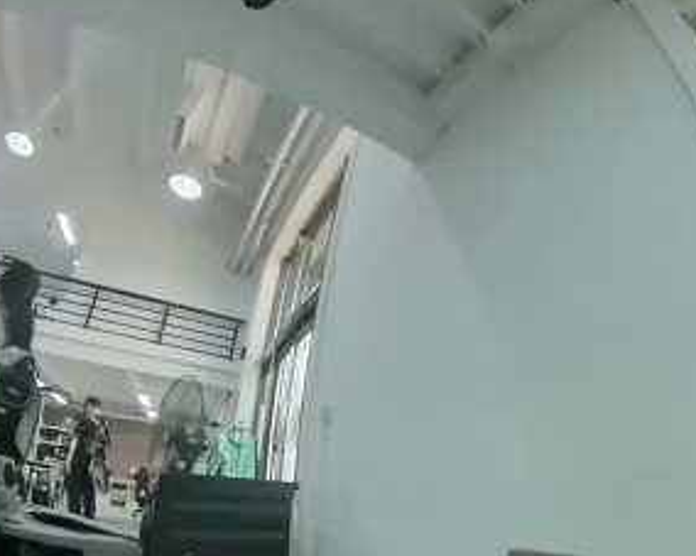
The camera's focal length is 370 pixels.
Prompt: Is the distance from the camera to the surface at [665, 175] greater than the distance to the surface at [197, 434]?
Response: no

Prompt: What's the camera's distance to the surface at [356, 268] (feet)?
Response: 7.5 feet.

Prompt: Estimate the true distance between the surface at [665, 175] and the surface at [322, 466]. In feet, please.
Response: Somewhere around 6.3 feet.

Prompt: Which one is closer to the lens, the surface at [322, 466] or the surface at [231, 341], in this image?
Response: That's the surface at [322, 466].

